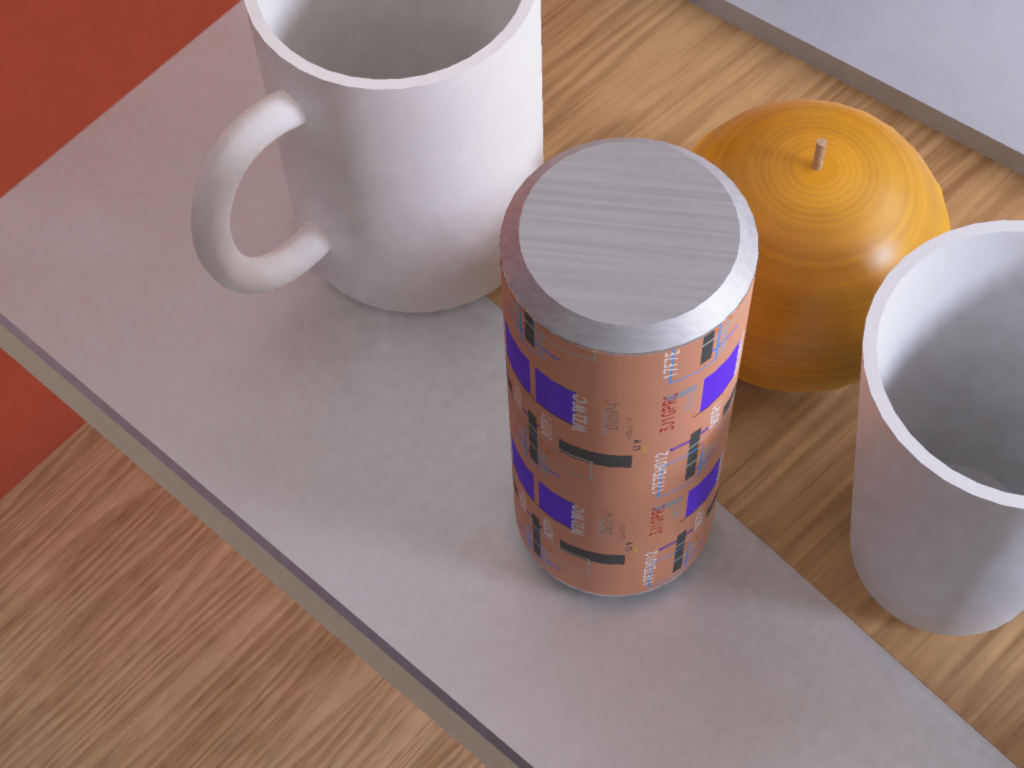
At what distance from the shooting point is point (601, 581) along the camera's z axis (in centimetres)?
45.5

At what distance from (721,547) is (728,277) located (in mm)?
135

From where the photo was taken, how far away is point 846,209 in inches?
17.32

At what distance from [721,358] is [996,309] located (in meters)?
0.090

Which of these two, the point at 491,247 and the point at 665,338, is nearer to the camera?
the point at 665,338

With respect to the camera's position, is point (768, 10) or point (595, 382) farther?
point (768, 10)

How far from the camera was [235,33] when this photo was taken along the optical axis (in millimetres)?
564

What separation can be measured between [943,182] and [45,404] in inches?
35.04

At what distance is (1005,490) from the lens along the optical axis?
18.69 inches

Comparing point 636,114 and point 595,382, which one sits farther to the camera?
point 636,114

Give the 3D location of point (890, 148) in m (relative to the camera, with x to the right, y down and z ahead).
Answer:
(0.096, -0.060, 0.453)

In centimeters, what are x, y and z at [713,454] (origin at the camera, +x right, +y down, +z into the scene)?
(4.7, 1.6, 41.5)

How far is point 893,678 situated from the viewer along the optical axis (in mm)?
455

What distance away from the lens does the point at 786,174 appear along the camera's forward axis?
444 millimetres

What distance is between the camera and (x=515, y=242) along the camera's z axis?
14.28 inches

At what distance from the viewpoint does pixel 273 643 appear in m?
1.252

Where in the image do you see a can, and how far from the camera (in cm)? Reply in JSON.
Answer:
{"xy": [622, 356], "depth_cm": 35.4}

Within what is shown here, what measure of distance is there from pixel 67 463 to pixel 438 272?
0.892 m
